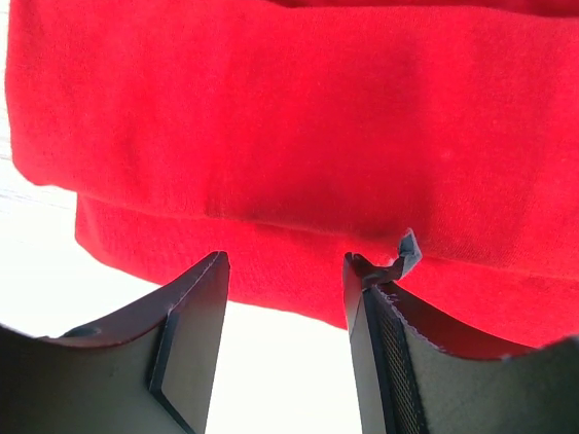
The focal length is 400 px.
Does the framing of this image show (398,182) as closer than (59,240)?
Yes

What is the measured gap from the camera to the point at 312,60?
0.458ft

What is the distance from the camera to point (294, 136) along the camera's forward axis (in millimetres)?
145

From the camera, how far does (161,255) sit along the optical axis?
0.187m

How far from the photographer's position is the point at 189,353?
0.098 meters

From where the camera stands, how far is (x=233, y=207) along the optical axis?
15.6 centimetres

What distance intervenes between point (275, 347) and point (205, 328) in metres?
0.144

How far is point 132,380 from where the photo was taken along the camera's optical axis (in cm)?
6.4

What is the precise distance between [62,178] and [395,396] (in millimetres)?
152

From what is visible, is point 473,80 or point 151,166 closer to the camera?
point 473,80

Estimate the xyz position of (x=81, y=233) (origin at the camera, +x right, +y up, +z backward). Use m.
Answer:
(-0.104, -0.008, -0.201)

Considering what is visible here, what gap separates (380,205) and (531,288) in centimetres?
7.0

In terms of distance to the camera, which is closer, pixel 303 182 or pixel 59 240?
pixel 303 182

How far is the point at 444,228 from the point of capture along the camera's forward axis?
0.458 feet

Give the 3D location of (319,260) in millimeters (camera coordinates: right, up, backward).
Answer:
(13, -18, -169)

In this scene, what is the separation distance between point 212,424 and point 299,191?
0.238m

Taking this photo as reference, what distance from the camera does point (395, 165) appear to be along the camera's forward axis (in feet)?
0.459
